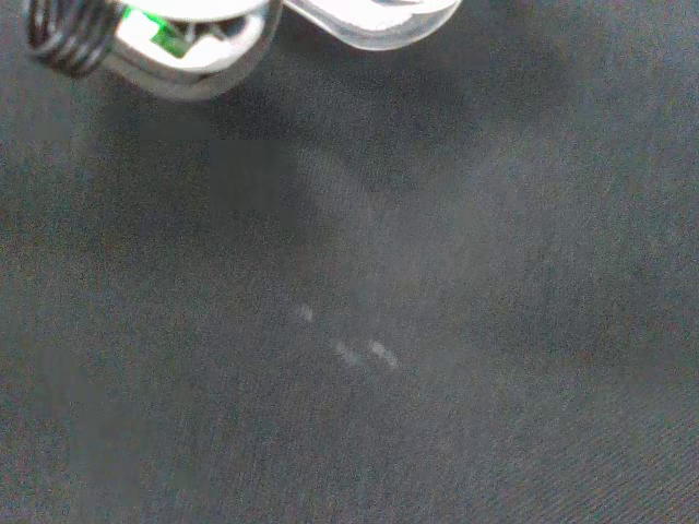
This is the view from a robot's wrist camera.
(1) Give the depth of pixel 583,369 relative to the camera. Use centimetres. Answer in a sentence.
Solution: Pixel 583,369 is at a depth of 12.1 centimetres.
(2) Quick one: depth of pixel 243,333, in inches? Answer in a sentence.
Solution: The z-distance from the camera to pixel 243,333 is 4.3 inches.
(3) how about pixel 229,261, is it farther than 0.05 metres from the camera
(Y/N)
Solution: Y
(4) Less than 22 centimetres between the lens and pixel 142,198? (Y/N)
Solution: Y
